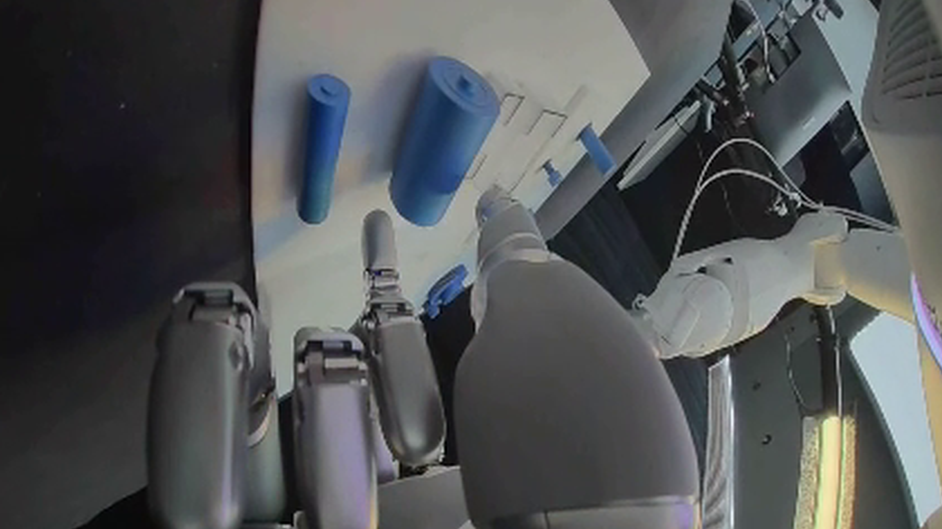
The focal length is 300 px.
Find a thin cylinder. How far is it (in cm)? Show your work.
Pixel: (319, 144)
Edge pixels: (319, 223), (328, 73)
Size in pixels = √((328 − 319)² + (223 − 73)²) = 150 px
Physical size ≈ 4.9 cm
Distance = focal length × physical size ÷ size in pixels = 300 × 4.9 ÷ 150 = 9.8 cm
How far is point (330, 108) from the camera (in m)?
0.081
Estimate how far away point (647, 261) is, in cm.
218.9
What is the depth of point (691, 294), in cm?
29.6
